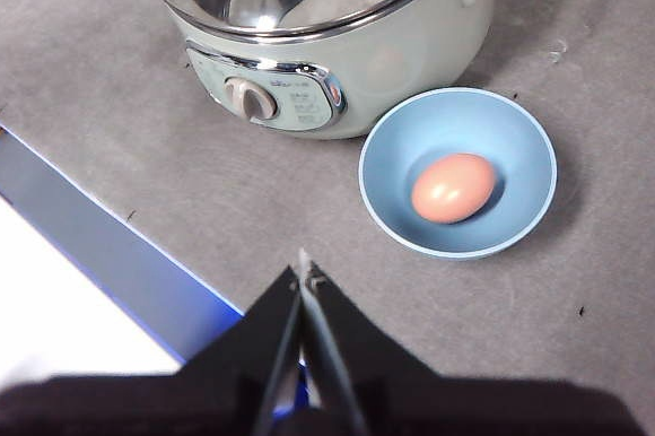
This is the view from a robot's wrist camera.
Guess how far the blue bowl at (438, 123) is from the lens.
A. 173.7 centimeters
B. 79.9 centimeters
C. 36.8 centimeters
C.
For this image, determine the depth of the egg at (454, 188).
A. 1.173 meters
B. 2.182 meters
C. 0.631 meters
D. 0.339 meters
D.
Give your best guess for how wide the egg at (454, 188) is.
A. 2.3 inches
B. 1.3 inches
A.
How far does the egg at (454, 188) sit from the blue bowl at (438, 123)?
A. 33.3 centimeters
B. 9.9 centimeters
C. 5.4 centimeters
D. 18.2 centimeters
C.
